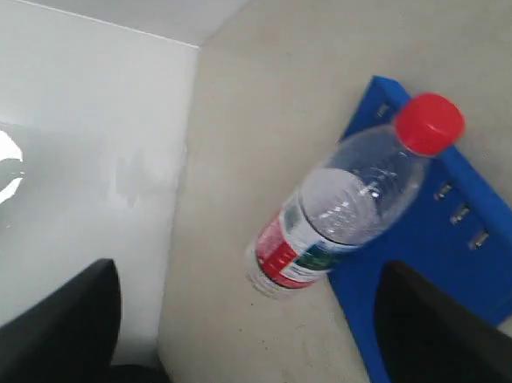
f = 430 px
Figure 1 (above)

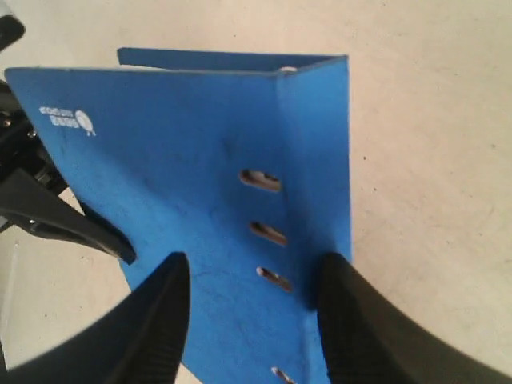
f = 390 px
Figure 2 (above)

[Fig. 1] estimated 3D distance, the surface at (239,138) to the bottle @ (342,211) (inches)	14.6
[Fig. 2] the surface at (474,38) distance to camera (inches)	7.0
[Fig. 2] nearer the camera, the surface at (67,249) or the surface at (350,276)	surface at (350,276)
